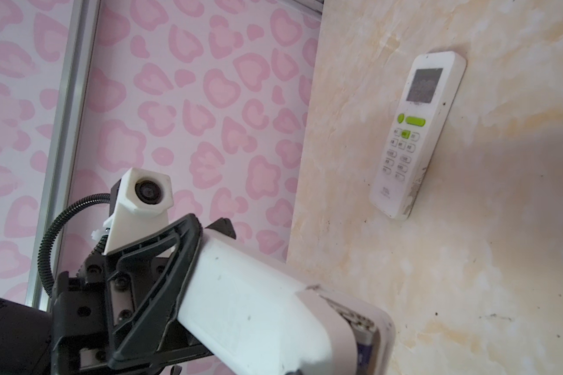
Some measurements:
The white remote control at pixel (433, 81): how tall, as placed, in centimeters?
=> Its top is 1.7cm up.
